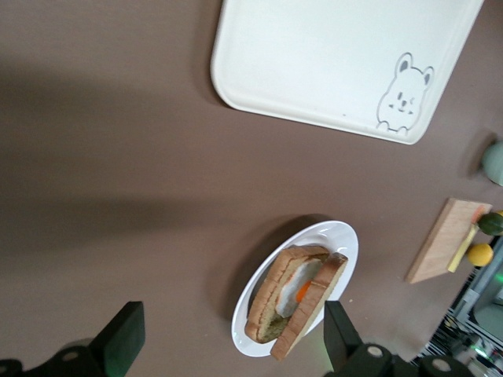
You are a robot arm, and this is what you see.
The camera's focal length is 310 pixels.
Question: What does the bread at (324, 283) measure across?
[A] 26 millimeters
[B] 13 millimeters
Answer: [A]

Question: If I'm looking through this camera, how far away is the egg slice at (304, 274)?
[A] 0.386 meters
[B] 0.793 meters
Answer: [A]

